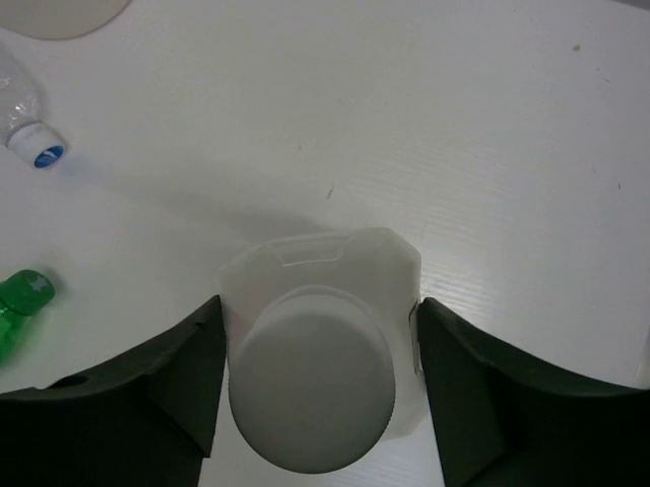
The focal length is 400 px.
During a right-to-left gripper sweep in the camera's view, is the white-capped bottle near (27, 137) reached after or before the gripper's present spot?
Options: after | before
after
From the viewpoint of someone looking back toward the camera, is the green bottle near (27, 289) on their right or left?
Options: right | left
right
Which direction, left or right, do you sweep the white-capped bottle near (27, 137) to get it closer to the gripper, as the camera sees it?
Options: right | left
right
